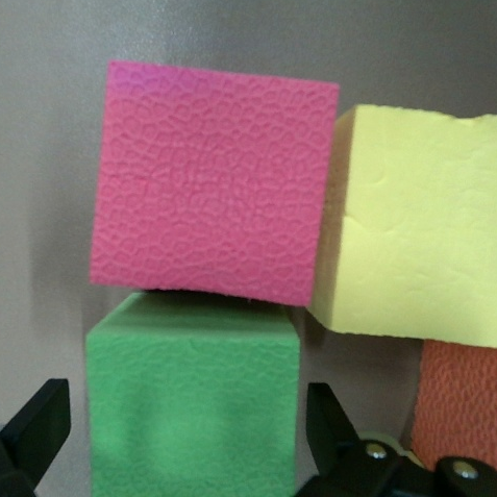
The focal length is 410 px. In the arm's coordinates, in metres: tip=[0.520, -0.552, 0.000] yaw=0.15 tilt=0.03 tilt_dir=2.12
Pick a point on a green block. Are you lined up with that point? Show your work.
Green block: pixel (193, 403)
Going straight down, the gripper lands at: (189, 403)
Gap right in the image ≈ 0.007 m
Gap up in the image ≈ 0.026 m
Image right, in the arm's axes = (cos(yaw), sin(yaw)) = (cos(0.15), sin(0.15)) = (0.989, 0.149)
Image up, in the arm's axes = (-sin(yaw), cos(yaw)) = (-0.149, 0.989)
Move = gap right × image right + gap up × image up = 0.007 × (0.989, 0.149) + 0.026 × (-0.149, 0.989) = (0.003, 0.027) m
Target = tip + move = (0.520, -0.552) + (0.003, 0.027) = (0.523, -0.525) m
Length of the move = √(0.003² + 0.027²) = 0.027 m
Lined up (within 0.02 m)? 0.027 ≥ 0.02, so no
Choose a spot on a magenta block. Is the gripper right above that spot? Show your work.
Magenta block: pixel (214, 184)
Going straight down, the gripper lands at: (189, 403)
Gap right in the image ≈ 0.013 m
Gap up in the image ≈ 0.083 m
Image right, in the arm's axes = (cos(yaw), sin(yaw)) = (cos(0.15), sin(0.15)) = (0.989, 0.149)
Image up, in the arm's axes = (-sin(yaw), cos(yaw)) = (-0.149, 0.989)
Move = gap right × image right + gap up × image up = 0.013 × (0.989, 0.149) + 0.083 × (-0.149, 0.989) = (0.000, 0.084) m
Target = tip + move = (0.520, -0.552) + (0.000, 0.084) = (0.520, -0.468) m
Length of the move = √(0.000² + 0.084²) = 0.084 m
Lined up (within 0.02 m)? 0.084 ≥ 0.02, so no
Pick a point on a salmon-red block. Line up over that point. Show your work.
Salmon-red block: pixel (482, 415)
Going straight down, the gripper lands at: (189, 403)
Gap right in the image ≈ 0.098 m
Gap up in the image ≈ 0.011 m (as if seen from straight overhead; perspective puts the point's pixel below the landing spot)
Image right, in the arm's axes = (cos(yaw), sin(yaw)) = (cos(0.15), sin(0.15)) = (0.989, 0.149)
Image up, in the arm's axes = (-sin(yaw), cos(yaw)) = (-0.149, 0.989)
Move = gap right × image right + gap up × image up = 0.098 × (0.989, 0.149) + 0.011 × (-0.149, 0.989) = (0.095, 0.025) m
Target = tip + move = (0.520, -0.552) + (0.095, 0.025) = (0.615, -0.527) m
Length of the move = √(0.095² + 0.025²) = 0.098 m
Lined up to begin with (within 0.02 m)? 0.098 ≥ 0.02, so no
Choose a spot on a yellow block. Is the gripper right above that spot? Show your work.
Yellow block: pixel (436, 227)
Going straight down, the gripper lands at: (189, 403)
Gap right in the image ≈ 0.072 m
Gap up in the image ≈ 0.071 m
Image right, in the arm's axes = (cos(yaw), sin(yaw)) = (cos(0.15), sin(0.15)) = (0.989, 0.149)
Image up, in the arm's axes = (-sin(yaw), cos(yaw)) = (-0.149, 0.989)
Move = gap right × image right + gap up × image up = 0.072 × (0.989, 0.149) + 0.071 × (-0.149, 0.989) = (0.061, 0.081) m
Target = tip + move = (0.520, -0.552) + (0.061, 0.081) = (0.581, -0.471) m
Length of the move = √(0.061² + 0.081²) = 0.101 m
Lined up (within 0.02 m)? 0.101 ≥ 0.02, so no
